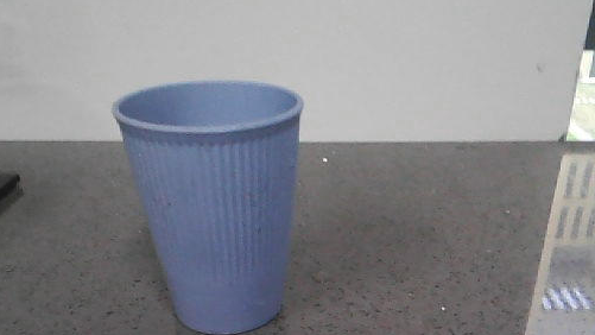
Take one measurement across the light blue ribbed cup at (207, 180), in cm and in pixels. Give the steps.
Actual size ≈ 12.4 cm
Edge pixels: (207, 82), (207, 332)
Size in pixels = 332 − 82 = 250 px
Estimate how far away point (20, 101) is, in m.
0.529
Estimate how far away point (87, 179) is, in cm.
46.5
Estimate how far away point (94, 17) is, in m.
0.494
